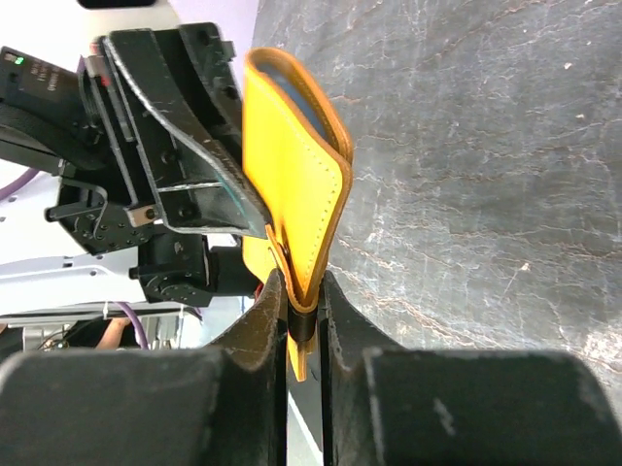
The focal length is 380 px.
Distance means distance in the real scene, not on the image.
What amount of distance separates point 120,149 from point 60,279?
238mm

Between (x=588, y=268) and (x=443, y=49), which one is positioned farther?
(x=443, y=49)

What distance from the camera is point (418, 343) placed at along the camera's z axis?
9.90 inches

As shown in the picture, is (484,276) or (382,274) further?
(382,274)

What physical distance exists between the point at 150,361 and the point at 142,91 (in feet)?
0.558

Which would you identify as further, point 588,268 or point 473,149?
point 473,149

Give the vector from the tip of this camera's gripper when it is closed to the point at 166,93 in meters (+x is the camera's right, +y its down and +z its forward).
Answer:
(-0.064, -0.083, 0.027)

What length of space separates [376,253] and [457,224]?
79mm

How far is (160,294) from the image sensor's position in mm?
398

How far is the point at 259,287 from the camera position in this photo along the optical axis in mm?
454

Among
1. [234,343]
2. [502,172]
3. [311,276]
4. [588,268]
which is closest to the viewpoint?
[234,343]

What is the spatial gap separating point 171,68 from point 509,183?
0.610 feet

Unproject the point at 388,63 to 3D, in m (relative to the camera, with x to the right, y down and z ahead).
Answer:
(0.061, -0.132, 0.293)

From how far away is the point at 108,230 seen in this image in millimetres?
304

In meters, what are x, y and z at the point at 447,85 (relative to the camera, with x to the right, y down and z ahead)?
(0.087, -0.094, 0.239)

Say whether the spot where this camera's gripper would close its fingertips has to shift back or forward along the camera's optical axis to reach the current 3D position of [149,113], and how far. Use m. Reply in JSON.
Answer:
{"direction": "forward", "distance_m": 0.038}

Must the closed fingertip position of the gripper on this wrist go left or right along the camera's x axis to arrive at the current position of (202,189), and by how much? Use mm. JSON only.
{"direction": "left", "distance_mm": 50}

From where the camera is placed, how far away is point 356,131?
0.327 meters

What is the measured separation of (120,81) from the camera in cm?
18.1

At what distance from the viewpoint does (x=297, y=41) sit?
0.442 meters

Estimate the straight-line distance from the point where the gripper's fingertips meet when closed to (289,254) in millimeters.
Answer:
19

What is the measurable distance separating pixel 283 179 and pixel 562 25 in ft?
0.527

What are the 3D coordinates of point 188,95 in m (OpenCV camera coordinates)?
(-0.063, -0.073, 0.198)

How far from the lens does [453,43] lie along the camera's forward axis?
23.7 centimetres

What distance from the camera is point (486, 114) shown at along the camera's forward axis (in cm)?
21.3

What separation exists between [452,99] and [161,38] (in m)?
0.171

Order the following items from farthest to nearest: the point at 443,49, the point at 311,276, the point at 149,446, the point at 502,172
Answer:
1. the point at 443,49
2. the point at 502,172
3. the point at 311,276
4. the point at 149,446
